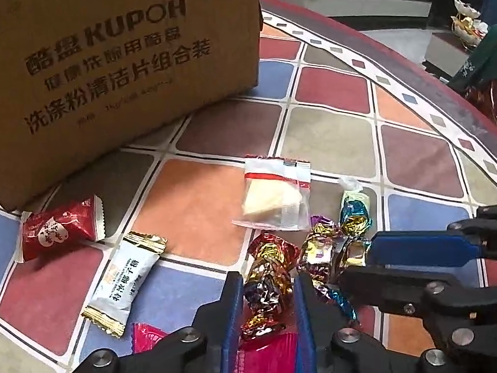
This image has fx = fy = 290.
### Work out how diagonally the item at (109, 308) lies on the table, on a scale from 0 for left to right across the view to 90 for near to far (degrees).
71

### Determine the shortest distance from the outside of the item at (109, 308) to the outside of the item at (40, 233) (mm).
15

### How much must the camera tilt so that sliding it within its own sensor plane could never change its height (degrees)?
39

